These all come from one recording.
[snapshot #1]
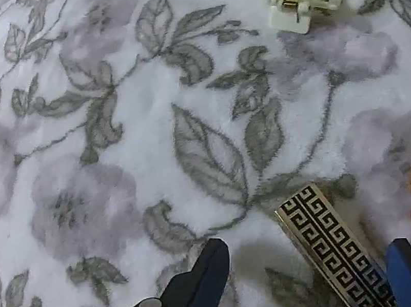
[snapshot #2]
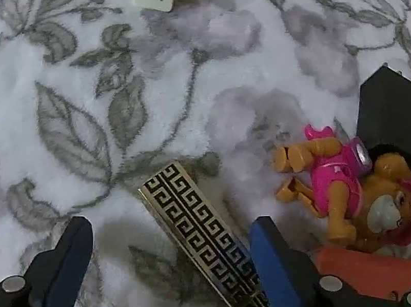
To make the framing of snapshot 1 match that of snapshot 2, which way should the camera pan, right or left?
Right

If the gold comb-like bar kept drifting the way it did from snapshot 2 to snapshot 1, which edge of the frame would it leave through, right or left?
Right

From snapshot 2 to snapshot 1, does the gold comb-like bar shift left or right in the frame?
Right

